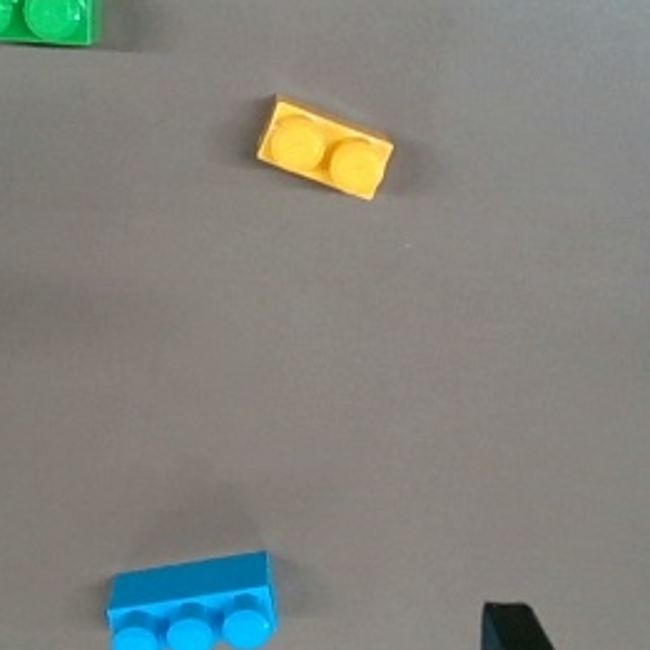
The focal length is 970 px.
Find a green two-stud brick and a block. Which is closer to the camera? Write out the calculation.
Green two-stud brick: at (41, 11), depth: about 44.8 cm
Block: at (185, 608), depth: about 55.0 cm
Comparison: 44.8 < 55.0
Answer: green two-stud brick
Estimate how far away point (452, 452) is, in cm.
57.1
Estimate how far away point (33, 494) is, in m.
0.57
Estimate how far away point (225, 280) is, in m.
0.54
